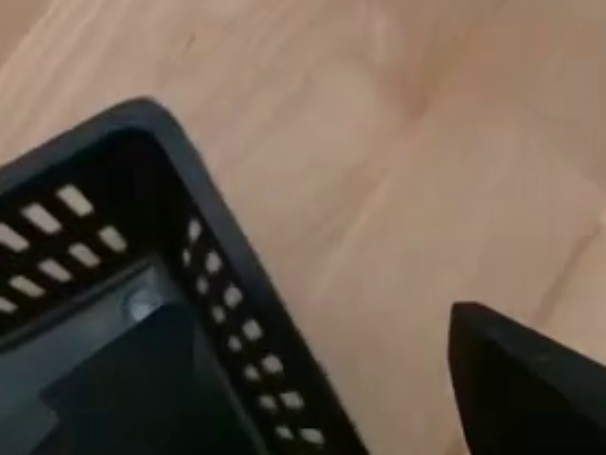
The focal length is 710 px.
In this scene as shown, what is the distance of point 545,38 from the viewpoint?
18.5 centimetres

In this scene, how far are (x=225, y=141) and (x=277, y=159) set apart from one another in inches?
0.54

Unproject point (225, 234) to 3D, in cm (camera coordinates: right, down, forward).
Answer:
(-1.2, 0.1, 11.0)

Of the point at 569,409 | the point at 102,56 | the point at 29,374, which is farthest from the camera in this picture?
the point at 102,56

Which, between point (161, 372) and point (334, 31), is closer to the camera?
point (161, 372)

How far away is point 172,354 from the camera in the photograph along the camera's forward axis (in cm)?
8.9

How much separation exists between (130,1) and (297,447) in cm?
11.8

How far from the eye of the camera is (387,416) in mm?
167

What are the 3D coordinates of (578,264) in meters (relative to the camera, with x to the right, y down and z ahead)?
(0.066, 0.009, 0.175)

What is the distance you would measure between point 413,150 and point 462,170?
0.50 inches

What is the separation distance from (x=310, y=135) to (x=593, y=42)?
76 millimetres

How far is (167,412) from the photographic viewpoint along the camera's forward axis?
0.291ft

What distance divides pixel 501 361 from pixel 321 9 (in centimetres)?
12.1

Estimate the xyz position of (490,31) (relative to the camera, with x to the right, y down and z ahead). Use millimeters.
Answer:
(48, -50, 184)

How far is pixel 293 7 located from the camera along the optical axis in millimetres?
183

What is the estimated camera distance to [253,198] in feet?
0.571

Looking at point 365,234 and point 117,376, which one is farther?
point 365,234

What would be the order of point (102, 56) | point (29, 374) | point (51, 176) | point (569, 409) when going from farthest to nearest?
point (102, 56) → point (29, 374) → point (51, 176) → point (569, 409)

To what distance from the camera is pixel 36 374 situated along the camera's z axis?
154mm

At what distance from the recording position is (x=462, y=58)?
0.183m

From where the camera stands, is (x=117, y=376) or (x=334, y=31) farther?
(x=334, y=31)

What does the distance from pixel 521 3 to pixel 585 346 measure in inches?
3.44

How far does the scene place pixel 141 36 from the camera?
0.180 meters
